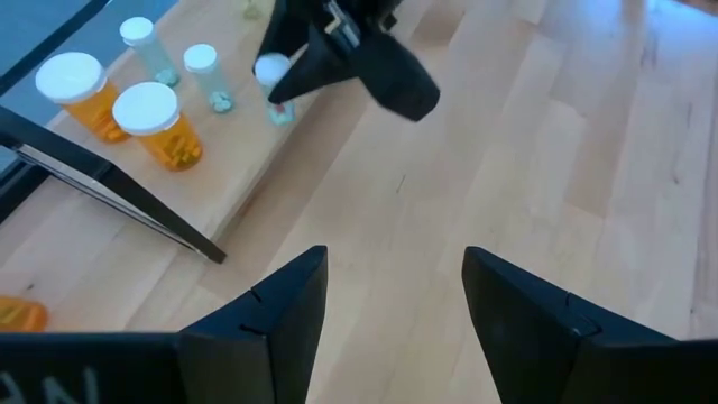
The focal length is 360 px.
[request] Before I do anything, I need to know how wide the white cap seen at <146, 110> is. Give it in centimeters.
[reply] The white cap seen at <146, 110> measures 4.4cm across.
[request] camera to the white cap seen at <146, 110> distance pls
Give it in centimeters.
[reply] The depth of the white cap seen at <146, 110> is 26.4cm.
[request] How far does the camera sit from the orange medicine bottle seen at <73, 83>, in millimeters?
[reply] The orange medicine bottle seen at <73, 83> lies at roughly 271mm from the camera.
